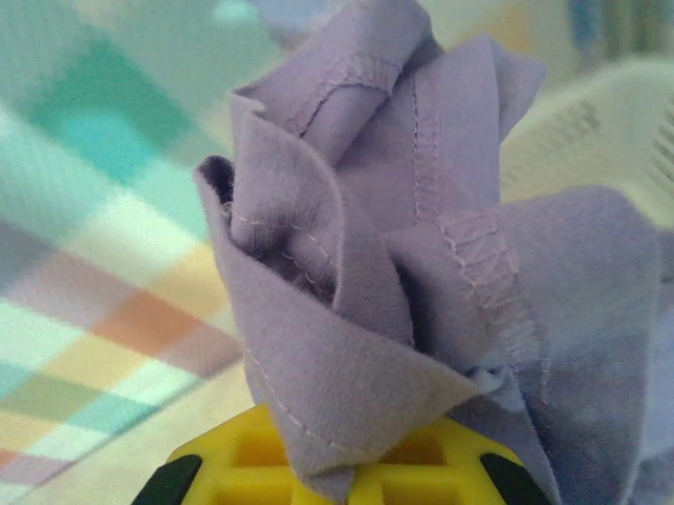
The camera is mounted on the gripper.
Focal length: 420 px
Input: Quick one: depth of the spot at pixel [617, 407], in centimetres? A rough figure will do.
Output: About 8 centimetres.
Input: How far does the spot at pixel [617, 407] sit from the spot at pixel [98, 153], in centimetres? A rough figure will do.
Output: It comes to 36 centimetres.
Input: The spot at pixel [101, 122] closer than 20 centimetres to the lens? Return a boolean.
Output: False
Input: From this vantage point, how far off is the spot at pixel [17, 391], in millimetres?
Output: Depth: 482 millimetres.
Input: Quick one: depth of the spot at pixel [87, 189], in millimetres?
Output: About 341 millimetres from the camera.
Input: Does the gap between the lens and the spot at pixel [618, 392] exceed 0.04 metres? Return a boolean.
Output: True
